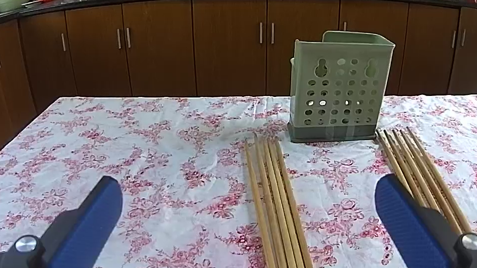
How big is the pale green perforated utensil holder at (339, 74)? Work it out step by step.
Physical size ≈ 15.3 cm
Edges: (338, 141), (344, 31)
Size in pixels = sqrt((344 - 338)^2 + (141 - 31)^2) = 110 px
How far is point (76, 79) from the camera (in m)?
1.589
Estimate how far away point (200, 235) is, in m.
0.260
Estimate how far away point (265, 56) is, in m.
1.561
